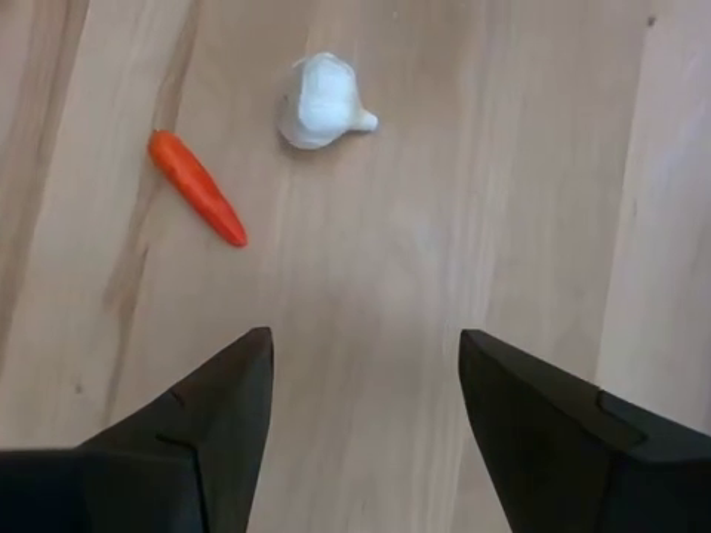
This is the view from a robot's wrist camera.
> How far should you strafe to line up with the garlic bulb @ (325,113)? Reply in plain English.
Something like 10 millimeters left.
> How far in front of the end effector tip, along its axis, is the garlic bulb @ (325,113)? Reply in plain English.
Something like 83 millimeters.
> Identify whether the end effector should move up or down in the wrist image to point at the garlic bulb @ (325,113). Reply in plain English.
Shift up, then it points at the garlic bulb @ (325,113).
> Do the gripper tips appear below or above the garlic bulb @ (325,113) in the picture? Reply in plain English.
The gripper tips appear below the garlic bulb @ (325,113) in the picture.
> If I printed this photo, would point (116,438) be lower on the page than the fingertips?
Yes.
